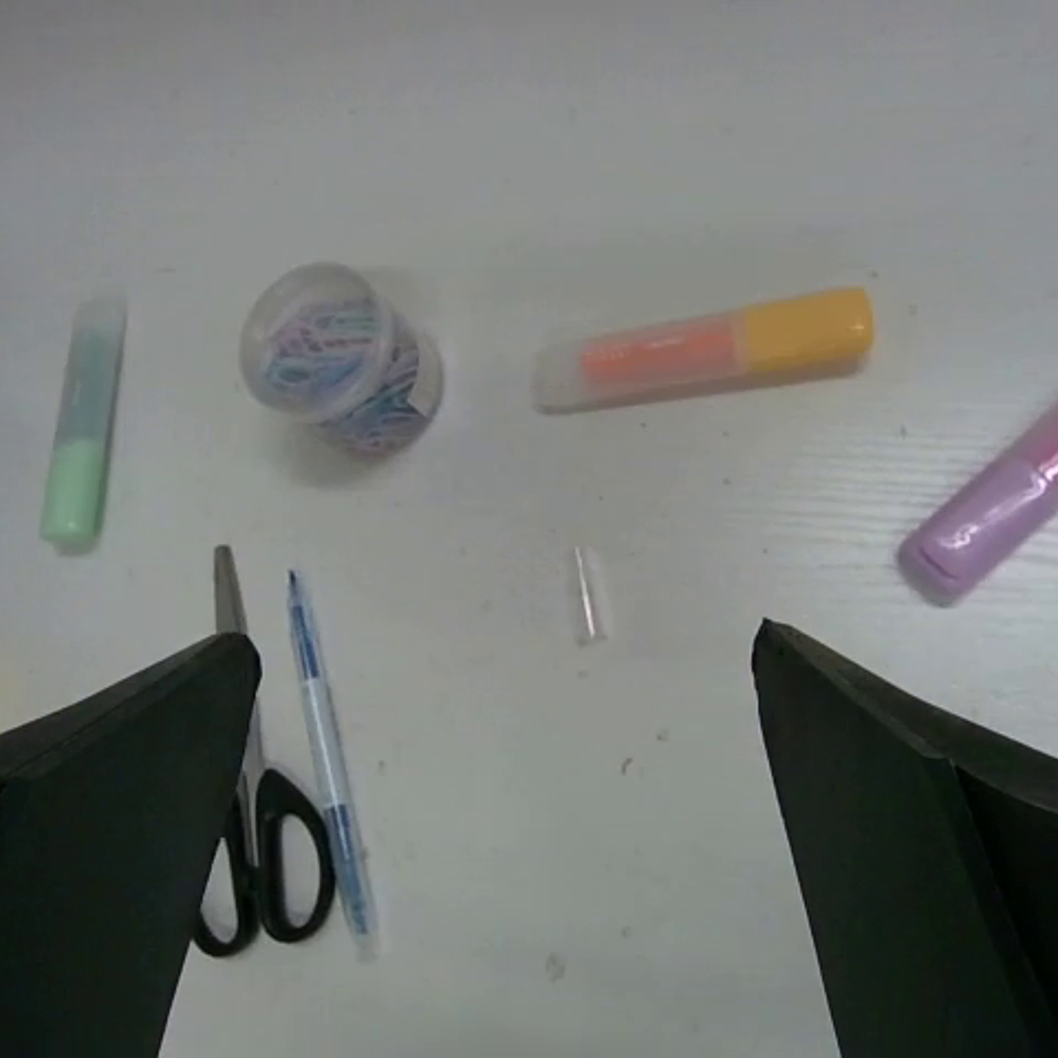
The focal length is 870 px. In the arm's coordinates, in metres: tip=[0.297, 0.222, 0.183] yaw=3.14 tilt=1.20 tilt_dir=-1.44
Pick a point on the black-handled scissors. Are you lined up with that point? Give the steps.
Black-handled scissors: pixel (267, 799)
Going straight down, the gripper lands at: (671, 726)
Gap right in the picture ≈ -0.153 m
Gap up in the picture ≈ -0.021 m
Picture right, in the arm's axes = (cos(yaw), sin(yaw)) = (cos(3.14), sin(3.14)) = (-1.000, 0.002)
Picture up, in the arm's axes = (-sin(yaw), cos(yaw)) = (-0.002, -1.000)
Move = gap right * picture right + gap up * picture up = -0.153 * (-1.000, 0.002) + (-0.021) * (-0.002, -1.000) = (0.153, 0.021) m
Target = tip + move = (0.297, 0.222) + (0.153, 0.021) = (0.450, 0.243) m
Length of the move = sqrt(0.153^2 + 0.021^2) = 0.154 m
Lined up (within 0.02 m)? 0.154 >= 0.02, so no
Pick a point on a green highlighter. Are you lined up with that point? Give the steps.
Green highlighter: pixel (71, 523)
Going straight down, the gripper lands at: (671, 726)
Gap right in the picture ≈ -0.250 m
Gap up in the picture ≈ 0.094 m
Picture right, in the arm's axes = (cos(yaw), sin(yaw)) = (cos(3.14), sin(3.14)) = (-1.000, 0.002)
Picture up, in the arm's axes = (-sin(yaw), cos(yaw)) = (-0.002, -1.000)
Move = gap right * picture right + gap up * picture up = -0.250 * (-1.000, 0.002) + 0.094 * (-0.002, -1.000) = (0.250, -0.095) m
Target = tip + move = (0.297, 0.222) + (0.250, -0.095) = (0.547, 0.127) m
Length of the move = sqrt(0.250^2 + (-0.095)^2) = 0.267 m
Lined up (within 0.02 m)? 0.267 >= 0.02, so no
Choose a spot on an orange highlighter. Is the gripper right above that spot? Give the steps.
Orange highlighter: pixel (805, 336)
Going straight down, the gripper lands at: (671, 726)
Gap right in the picture ≈ 0.056 m
Gap up in the picture ≈ 0.124 m
Picture right, in the arm's axes = (cos(yaw), sin(yaw)) = (cos(3.14), sin(3.14)) = (-1.000, 0.002)
Picture up, in the arm's axes = (-sin(yaw), cos(yaw)) = (-0.002, -1.000)
Move = gap right * picture right + gap up * picture up = 0.056 * (-1.000, 0.002) + 0.124 * (-0.002, -1.000) = (-0.056, -0.124) m
Target = tip + move = (0.297, 0.222) + (-0.056, -0.124) = (0.241, 0.098) m
Length of the move = sqrt((-0.056)^2 + (-0.124)^2) = 0.136 m
Lined up (within 0.02 m)? 0.136 >= 0.02, so no
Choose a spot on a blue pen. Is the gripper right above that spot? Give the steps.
Blue pen: pixel (349, 869)
Going straight down, the gripper lands at: (671, 726)
Gap right in the picture ≈ -0.118 m
Gap up in the picture ≈ -0.046 m
Picture right, in the arm's axes = (cos(yaw), sin(yaw)) = (cos(3.14), sin(3.14)) = (-1.000, 0.002)
Picture up, in the arm's axes = (-sin(yaw), cos(yaw)) = (-0.002, -1.000)
Move = gap right * picture right + gap up * picture up = -0.118 * (-1.000, 0.002) + (-0.046) * (-0.002, -1.000) = (0.118, 0.046) m
Target = tip + move = (0.297, 0.222) + (0.118, 0.046) = (0.415, 0.268) m
Length of the move = sqrt(0.118^2 + 0.046^2) = 0.127 m
Lined up (within 0.02 m)? 0.127 >= 0.02, so no
